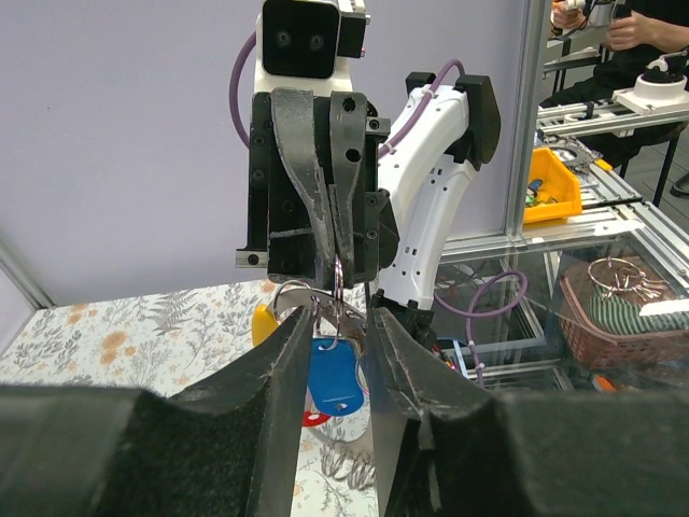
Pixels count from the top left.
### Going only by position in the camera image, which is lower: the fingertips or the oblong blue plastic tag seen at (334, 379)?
the oblong blue plastic tag seen at (334, 379)

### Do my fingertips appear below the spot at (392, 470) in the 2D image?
no

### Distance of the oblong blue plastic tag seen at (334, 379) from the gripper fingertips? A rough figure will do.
1 inch

